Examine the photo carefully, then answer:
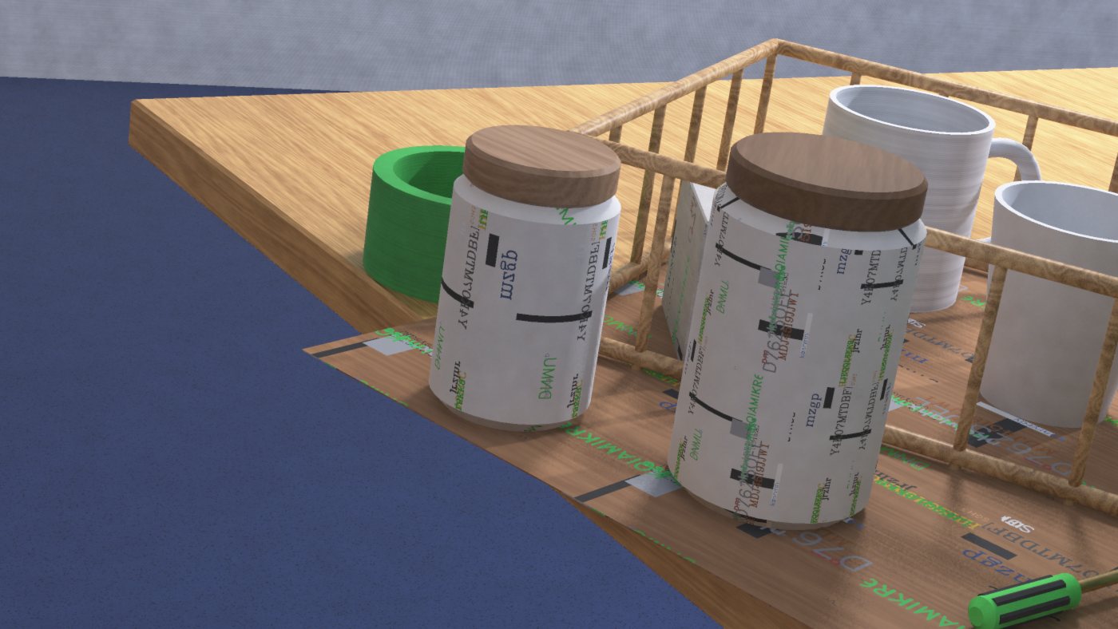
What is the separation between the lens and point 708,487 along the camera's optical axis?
76.4 cm

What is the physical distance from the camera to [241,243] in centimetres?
348.1

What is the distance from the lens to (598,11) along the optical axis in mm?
4583

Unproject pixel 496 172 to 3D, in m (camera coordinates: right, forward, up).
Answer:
(-0.024, 0.778, 0.054)

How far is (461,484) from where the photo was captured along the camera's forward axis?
2.737 metres

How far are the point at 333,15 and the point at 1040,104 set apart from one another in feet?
11.335

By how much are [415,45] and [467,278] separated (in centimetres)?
373.1

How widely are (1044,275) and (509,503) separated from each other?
1.938 metres

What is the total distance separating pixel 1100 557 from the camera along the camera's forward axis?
78.2 cm

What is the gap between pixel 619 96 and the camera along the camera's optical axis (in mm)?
1325

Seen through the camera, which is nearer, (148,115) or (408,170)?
(408,170)

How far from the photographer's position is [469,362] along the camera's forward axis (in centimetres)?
80.3

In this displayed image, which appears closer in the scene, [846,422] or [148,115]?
[846,422]

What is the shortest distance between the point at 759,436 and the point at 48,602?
171.6 centimetres

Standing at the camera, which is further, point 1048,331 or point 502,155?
point 1048,331

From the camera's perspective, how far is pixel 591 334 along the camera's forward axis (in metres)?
0.810

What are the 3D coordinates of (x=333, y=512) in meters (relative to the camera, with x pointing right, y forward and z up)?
(-0.289, 2.610, -0.253)
